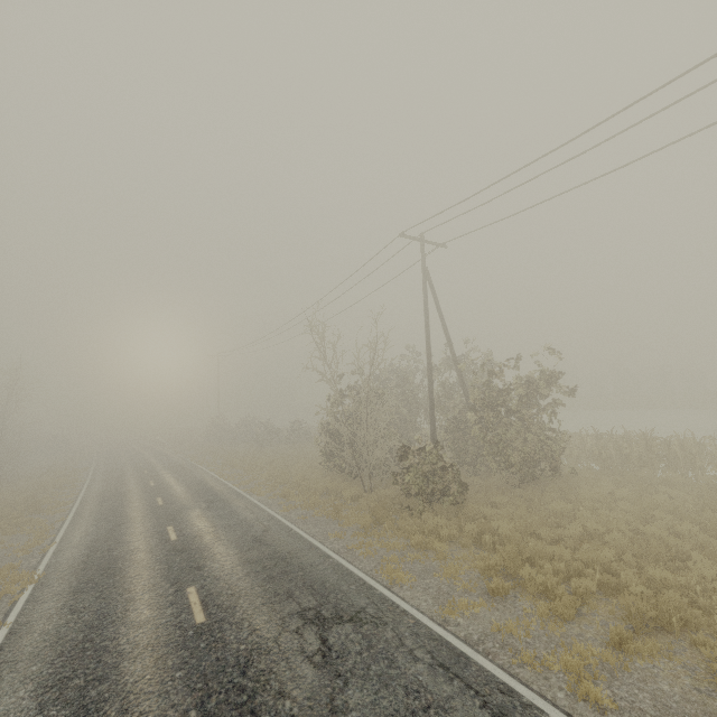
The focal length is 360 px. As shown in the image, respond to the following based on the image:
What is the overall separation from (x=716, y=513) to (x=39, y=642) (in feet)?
55.7

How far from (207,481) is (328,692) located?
19.1 meters

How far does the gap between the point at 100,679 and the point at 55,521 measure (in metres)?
14.6

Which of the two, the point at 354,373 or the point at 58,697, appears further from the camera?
the point at 354,373

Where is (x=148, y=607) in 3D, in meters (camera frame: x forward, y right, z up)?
(8.12, -4.76, -5.64)

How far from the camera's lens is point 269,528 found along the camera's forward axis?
12.7 meters

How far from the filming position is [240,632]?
6.91 m

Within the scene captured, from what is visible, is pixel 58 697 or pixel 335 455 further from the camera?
pixel 335 455

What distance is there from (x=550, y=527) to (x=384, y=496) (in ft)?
19.7

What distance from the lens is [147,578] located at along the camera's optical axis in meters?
9.56

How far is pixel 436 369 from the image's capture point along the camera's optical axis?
21.5 meters

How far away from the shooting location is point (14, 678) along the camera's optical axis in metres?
6.36

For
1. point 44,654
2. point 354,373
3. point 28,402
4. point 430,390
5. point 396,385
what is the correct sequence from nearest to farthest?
point 44,654 < point 430,390 < point 354,373 < point 396,385 < point 28,402

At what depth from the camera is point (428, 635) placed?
21.2 feet

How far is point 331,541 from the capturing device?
11.5m

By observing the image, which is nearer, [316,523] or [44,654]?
[44,654]

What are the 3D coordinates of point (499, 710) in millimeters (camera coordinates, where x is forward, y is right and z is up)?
(4848, 1901, -4764)

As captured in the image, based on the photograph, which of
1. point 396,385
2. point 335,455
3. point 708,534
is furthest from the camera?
point 396,385

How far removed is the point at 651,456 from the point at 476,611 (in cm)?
1292

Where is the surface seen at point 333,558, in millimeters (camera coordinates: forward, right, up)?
(9961, -700, -5556)

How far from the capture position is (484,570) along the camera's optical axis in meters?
8.73

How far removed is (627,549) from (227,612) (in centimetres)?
969
